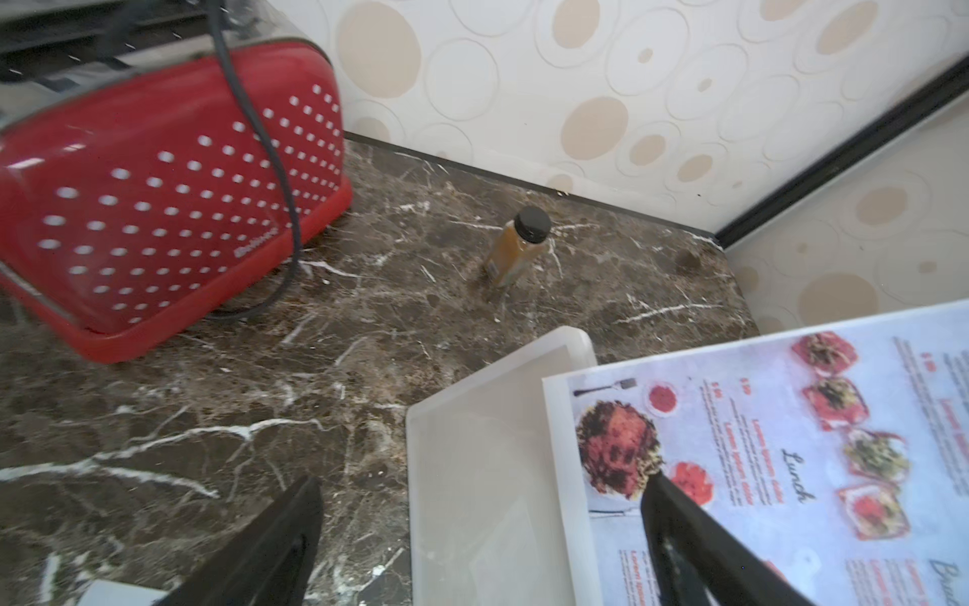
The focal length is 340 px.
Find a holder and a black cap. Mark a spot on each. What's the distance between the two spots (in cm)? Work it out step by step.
Holder: at (499, 377), depth ≈ 24.1 cm
Black cap: at (533, 224), depth ≈ 38.1 cm
Offset across the image ≈ 13.9 cm
Depth offset = 38.1 - 24.1 = 14.0 cm
Total distance = √(offset across the image² + depth offset²) = √(13.9² + 14.0²) = 19.7 cm
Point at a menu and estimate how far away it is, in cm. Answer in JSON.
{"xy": [786, 446], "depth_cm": 13.1}
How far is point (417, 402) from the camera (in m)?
0.33
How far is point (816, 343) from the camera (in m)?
0.13
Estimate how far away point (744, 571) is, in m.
0.06
